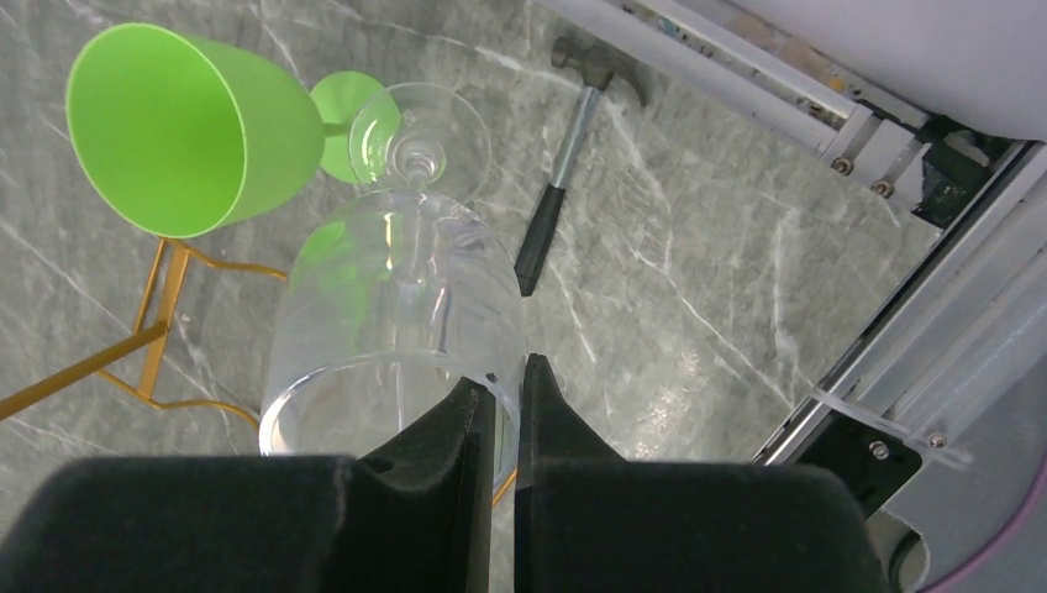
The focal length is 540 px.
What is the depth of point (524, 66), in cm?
34.0
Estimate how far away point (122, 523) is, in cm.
3.0
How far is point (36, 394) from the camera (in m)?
0.31
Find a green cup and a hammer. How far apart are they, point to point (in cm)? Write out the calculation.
Green cup: at (198, 129), depth ≈ 25.9 cm
Hammer: at (598, 61), depth ≈ 31.9 cm
Difference across the image ≈ 21.1 cm
Depth difference = 31.9 − 25.9 = 6.0 cm
Distance = √(difference across the image² + depth difference²) = √(21.1² + 6.0²) = 21.9 cm
